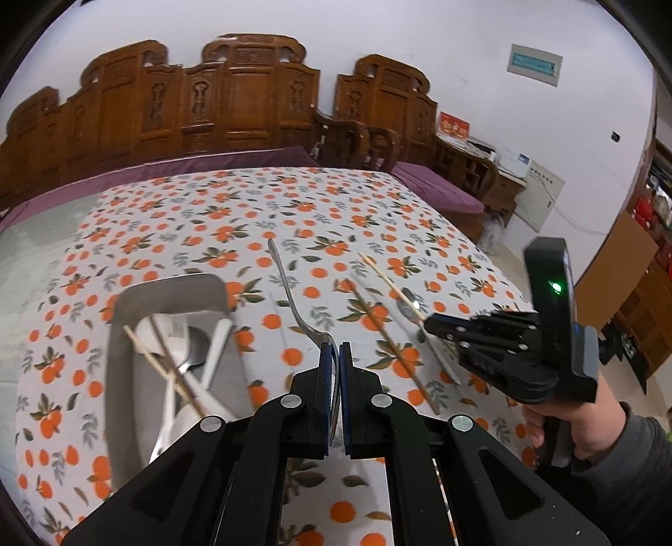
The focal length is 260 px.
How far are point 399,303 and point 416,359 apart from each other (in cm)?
8.6

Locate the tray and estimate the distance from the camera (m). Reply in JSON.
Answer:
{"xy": [125, 303], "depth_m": 0.195}

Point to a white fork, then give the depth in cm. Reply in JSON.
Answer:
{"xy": [174, 331], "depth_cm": 21.2}

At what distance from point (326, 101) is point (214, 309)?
1.350 metres

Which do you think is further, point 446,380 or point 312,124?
point 312,124

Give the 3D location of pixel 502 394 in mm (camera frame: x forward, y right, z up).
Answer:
(251, 208, -135)

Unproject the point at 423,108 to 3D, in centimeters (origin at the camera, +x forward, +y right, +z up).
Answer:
(127.8, 55.5, 111.8)

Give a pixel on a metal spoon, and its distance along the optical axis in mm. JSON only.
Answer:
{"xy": [195, 348], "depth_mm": 218}

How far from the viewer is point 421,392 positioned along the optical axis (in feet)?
0.801

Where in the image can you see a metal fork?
(302,323)

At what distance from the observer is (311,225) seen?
0.437 meters

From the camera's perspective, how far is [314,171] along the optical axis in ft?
2.147

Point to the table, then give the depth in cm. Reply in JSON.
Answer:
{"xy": [235, 197], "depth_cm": 47.3}

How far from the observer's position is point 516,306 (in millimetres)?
390

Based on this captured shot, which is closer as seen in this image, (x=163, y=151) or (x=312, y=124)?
(x=163, y=151)

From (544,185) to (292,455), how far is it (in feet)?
6.380

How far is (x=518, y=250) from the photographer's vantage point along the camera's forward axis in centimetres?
150.9

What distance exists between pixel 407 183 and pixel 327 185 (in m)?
0.526

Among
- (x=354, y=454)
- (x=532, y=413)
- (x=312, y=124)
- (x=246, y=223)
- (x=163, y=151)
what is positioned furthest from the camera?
(x=312, y=124)

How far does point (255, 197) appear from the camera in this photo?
19.07 inches

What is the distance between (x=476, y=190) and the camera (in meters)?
1.194

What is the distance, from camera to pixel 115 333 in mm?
170
